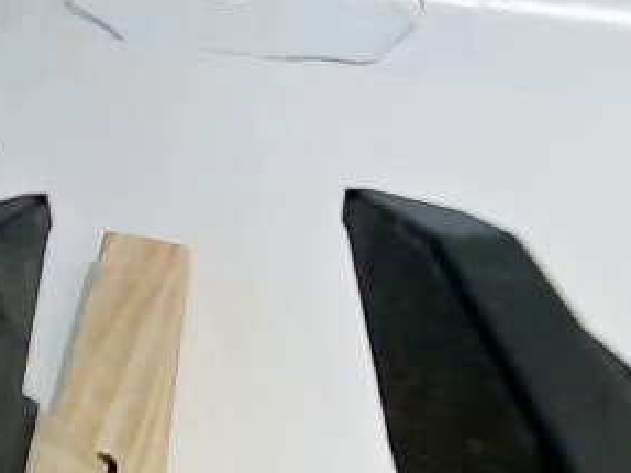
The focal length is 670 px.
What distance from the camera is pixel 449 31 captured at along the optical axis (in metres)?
0.491

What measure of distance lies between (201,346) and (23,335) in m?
0.166

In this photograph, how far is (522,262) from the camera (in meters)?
0.076

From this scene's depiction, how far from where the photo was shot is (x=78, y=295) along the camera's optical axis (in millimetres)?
252

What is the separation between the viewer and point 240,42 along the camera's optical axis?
42.8 cm

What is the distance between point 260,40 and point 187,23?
5.1 centimetres

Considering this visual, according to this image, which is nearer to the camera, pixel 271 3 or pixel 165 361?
pixel 165 361

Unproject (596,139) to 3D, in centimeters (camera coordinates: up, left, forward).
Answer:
(5.6, -15.4, 41.5)

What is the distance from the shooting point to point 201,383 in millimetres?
238

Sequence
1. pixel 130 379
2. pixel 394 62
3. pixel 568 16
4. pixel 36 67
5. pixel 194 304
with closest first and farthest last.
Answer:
pixel 130 379 → pixel 194 304 → pixel 36 67 → pixel 394 62 → pixel 568 16

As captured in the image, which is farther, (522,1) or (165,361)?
(522,1)

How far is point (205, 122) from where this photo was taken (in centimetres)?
35.5

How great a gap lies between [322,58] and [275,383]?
253mm

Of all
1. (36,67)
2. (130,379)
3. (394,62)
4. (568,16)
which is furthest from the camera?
(568,16)

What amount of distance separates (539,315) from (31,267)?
63 millimetres

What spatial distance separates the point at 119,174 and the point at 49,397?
124 millimetres

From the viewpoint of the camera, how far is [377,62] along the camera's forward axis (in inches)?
17.35

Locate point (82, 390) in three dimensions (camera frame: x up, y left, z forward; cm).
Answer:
(-4.9, 7.2, 20.3)

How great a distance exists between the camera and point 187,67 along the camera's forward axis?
1.291 ft

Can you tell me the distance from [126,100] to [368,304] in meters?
0.295

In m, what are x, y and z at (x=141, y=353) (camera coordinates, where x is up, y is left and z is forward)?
(-0.039, 0.057, 0.218)

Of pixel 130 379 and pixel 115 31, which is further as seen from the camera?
pixel 115 31

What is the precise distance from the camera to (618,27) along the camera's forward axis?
1.791ft
